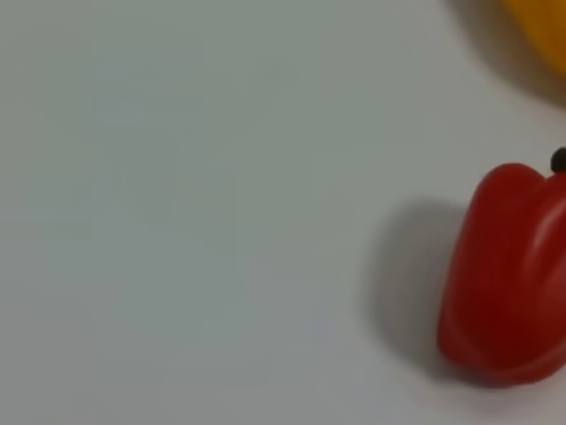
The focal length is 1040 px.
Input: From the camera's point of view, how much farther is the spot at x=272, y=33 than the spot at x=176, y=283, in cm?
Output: By about 7.6 cm.
